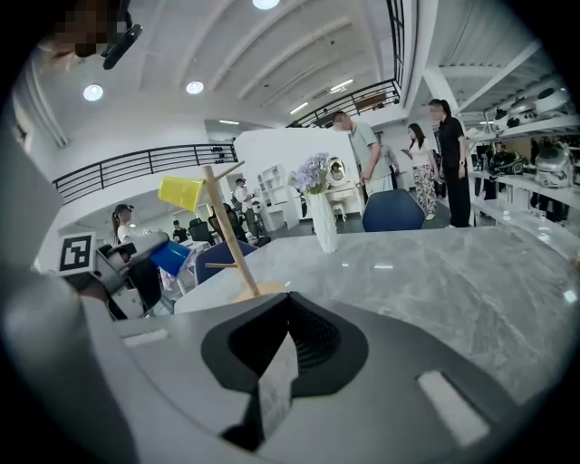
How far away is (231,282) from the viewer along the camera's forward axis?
461 mm

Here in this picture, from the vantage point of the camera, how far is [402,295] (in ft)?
0.675

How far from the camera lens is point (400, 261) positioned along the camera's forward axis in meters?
0.300

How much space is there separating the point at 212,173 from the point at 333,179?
333.4cm

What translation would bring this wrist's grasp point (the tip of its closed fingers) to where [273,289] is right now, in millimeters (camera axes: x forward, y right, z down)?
(245, -40, 119)

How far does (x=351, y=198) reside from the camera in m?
2.982

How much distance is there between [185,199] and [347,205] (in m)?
3.275

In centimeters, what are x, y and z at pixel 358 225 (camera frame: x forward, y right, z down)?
(253.6, 133.0, -1.6)

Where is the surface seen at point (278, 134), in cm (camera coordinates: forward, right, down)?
(353.0, -34.4, -263.8)

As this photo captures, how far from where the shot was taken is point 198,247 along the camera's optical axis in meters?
1.366

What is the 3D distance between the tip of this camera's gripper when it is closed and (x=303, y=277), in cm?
29.3

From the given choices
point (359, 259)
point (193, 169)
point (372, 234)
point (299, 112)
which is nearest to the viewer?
point (359, 259)

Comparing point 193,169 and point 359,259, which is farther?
point 193,169

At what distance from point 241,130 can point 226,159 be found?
2.144 meters

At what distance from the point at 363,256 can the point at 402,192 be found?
2.600ft

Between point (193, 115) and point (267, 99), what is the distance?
11.885ft

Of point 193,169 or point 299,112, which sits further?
point 299,112

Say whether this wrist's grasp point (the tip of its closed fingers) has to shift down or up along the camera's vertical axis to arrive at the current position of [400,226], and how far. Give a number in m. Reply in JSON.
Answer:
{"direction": "up", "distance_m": 0.052}

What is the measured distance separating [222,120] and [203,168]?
6.478 m

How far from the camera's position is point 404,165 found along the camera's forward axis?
3.489 m

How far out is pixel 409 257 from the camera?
0.297 m

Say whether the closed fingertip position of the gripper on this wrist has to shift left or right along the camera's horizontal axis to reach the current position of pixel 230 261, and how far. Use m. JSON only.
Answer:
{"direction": "left", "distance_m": 0.314}

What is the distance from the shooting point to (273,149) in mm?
3761

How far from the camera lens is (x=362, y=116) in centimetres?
317.5

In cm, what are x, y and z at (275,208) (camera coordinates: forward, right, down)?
(402.8, -46.1, -50.9)

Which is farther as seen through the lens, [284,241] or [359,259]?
[284,241]

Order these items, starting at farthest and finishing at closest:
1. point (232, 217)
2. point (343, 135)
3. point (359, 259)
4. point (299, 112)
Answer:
point (299, 112)
point (343, 135)
point (232, 217)
point (359, 259)
